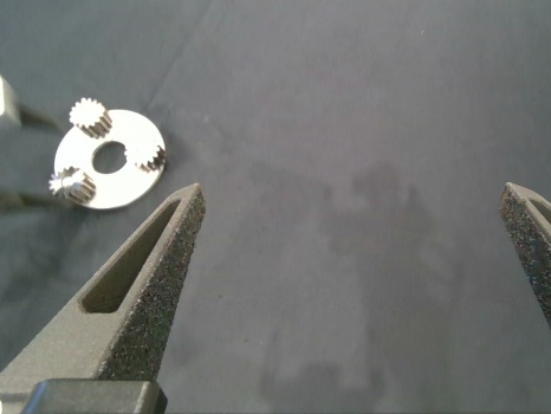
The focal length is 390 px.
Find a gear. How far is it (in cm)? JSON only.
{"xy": [89, 114], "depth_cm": 47.6}
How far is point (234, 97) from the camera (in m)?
0.533
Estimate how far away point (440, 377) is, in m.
0.420
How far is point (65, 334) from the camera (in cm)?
7.2
